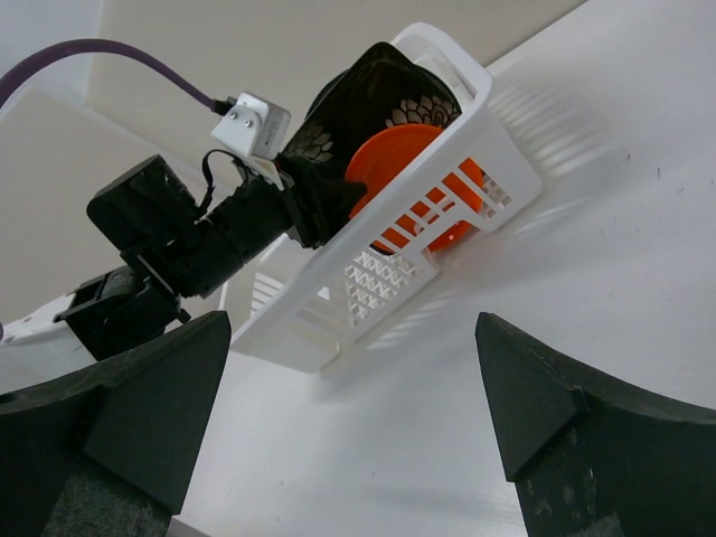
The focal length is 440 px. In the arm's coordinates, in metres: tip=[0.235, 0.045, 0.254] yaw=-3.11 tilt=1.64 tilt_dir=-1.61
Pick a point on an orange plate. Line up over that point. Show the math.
Orange plate: pixel (392, 150)
Going straight down, the gripper lands at: (644, 493)
Offset right in the image ≈ -0.064 m
Offset up in the image ≈ 0.313 m
Image right, in the arm's axes = (cos(yaw), sin(yaw)) = (cos(-3.11), sin(-3.11)) = (-1.000, -0.032)
Image up, in the arm's axes = (-sin(yaw), cos(yaw)) = (0.032, -1.000)
Move = offset right × image right + offset up × image up = -0.064 × (-1.000, -0.032) + 0.313 × (0.032, -1.000) = (0.074, -0.311) m
Goal = tip + move = (0.235, 0.045) + (0.074, -0.311) = (0.309, -0.266) m
Length of the move = √(0.074² + (-0.311)²) = 0.320 m
Lined up already (within 0.02 m)? 0.320 ≥ 0.02, so no
